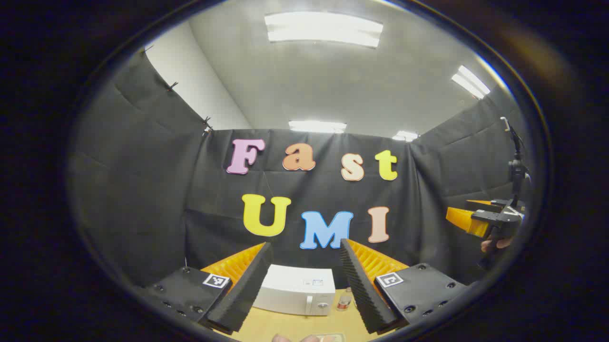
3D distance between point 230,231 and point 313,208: 0.637 metres.
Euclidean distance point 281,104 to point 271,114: 0.414 metres.
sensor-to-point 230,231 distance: 0.932 metres.
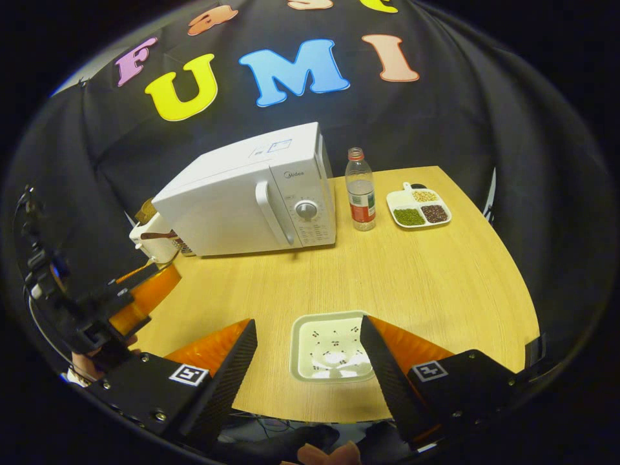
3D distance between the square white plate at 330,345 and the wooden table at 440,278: 0.253 metres.
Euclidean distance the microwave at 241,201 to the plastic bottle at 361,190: 0.246 metres.
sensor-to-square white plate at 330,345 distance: 0.305 metres.
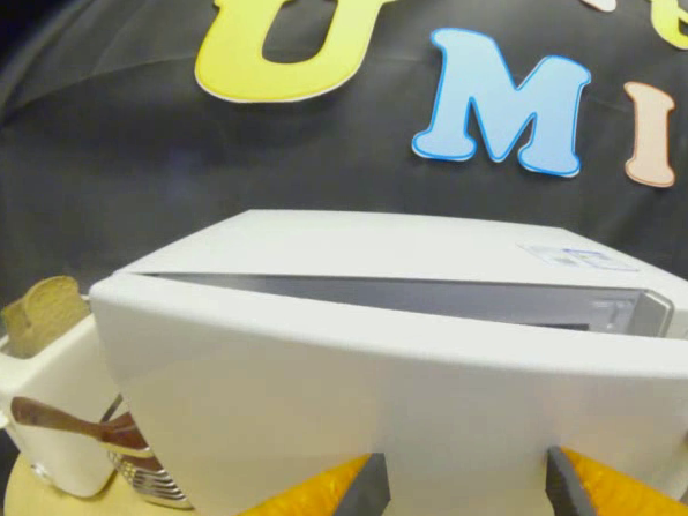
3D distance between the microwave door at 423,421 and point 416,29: 0.713 metres.
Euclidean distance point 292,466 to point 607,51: 0.996 metres.
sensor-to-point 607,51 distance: 0.570 metres.
